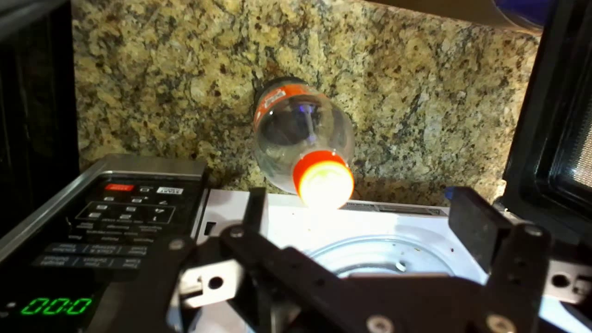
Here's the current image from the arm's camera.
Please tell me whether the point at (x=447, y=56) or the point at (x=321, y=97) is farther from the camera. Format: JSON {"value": "point at (x=447, y=56)"}
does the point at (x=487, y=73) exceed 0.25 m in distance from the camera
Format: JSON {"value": true}
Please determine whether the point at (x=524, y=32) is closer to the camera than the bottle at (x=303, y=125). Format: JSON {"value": false}
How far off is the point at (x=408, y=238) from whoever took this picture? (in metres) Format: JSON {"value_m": 0.379}
